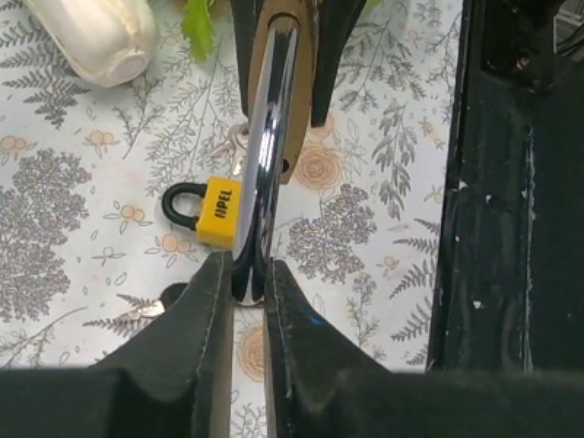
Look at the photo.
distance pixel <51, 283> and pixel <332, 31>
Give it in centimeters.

Somewhere around 26.7 cm.

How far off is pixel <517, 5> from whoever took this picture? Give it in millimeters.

Maybe 552 mm.

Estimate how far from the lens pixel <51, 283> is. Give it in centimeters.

Approximately 35.8 cm.

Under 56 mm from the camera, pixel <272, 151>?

no

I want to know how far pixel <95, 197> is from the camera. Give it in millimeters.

386 mm or so.

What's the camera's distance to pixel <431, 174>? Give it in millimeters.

About 470 mm.

